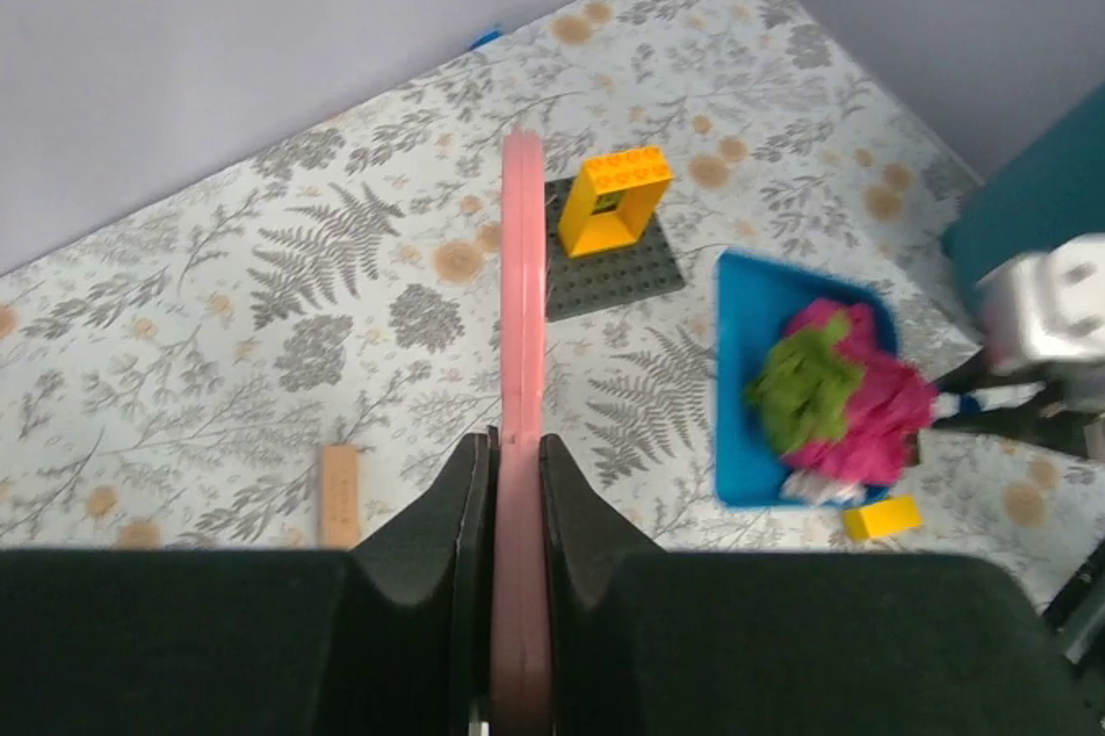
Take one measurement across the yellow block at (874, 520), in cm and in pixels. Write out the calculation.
Real size: about 5.8 cm
Endpoints: (845, 528), (916, 509)
Size in pixels = sqrt((916 - 845)^2 + (528 - 509)^2) = 73 px
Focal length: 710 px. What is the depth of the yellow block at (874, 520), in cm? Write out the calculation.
Depth = focal length * real size / size in pixels = 710 * 5.8 / 73 = 56.4 cm
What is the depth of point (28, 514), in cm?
48.1
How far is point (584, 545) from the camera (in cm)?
8.4
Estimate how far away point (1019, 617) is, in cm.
3.3
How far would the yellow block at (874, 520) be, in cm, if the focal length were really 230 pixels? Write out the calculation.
Depth = focal length * real size / size in pixels = 230 * 5.8 / 73 = 18.3 cm
